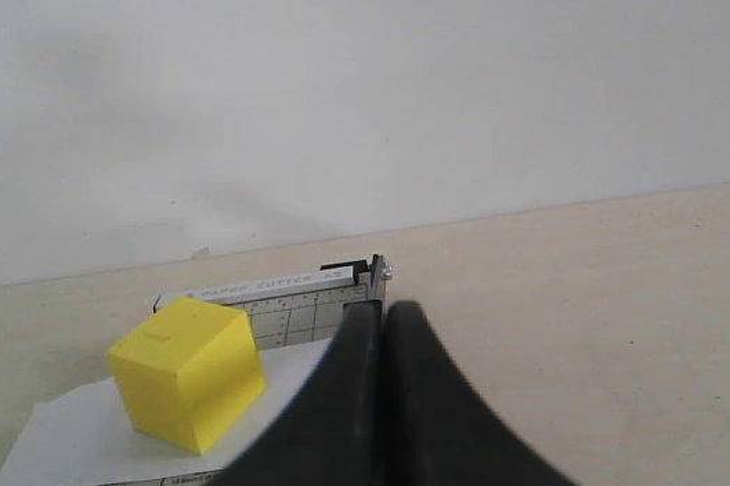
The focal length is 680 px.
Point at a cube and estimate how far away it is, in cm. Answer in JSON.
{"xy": [188, 370], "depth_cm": 39.3}
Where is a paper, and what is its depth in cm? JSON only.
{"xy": [78, 442], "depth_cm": 43.7}
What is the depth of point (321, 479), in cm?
6.7
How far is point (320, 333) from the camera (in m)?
0.499
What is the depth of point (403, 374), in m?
0.092
